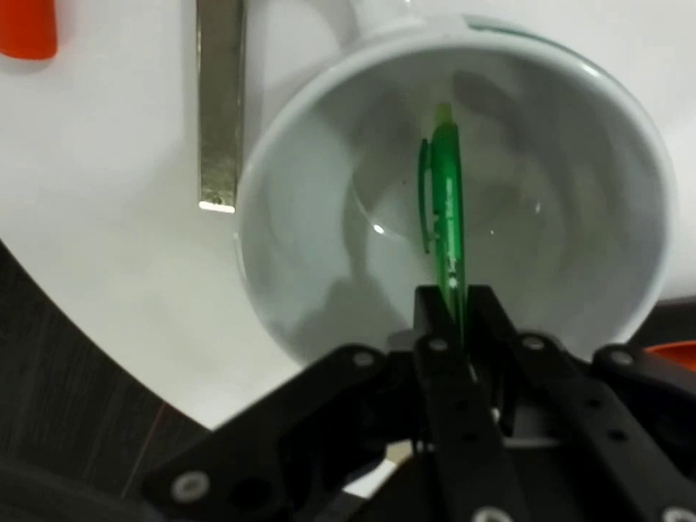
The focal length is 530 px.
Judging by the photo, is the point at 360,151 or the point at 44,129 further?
the point at 44,129

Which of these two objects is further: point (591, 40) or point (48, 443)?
point (48, 443)

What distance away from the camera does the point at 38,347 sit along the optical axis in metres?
1.281

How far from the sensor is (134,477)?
1.504 metres

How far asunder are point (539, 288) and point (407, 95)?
85 millimetres

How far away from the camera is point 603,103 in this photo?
132 millimetres

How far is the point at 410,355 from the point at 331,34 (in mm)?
127

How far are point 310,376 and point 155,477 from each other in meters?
0.037

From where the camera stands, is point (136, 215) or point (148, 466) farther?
point (148, 466)

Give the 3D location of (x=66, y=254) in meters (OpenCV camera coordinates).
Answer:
(-0.134, -0.003, 0.256)

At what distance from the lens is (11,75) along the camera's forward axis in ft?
0.707

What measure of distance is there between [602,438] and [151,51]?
20.0 cm

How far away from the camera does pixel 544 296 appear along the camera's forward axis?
18.8 cm

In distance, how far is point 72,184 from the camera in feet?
0.778

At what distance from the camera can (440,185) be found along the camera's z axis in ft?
0.541

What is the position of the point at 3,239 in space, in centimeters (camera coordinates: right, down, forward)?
(-16.3, -1.0, 25.5)

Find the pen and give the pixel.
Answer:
[446,188]

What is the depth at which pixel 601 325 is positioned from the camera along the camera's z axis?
0.166 metres
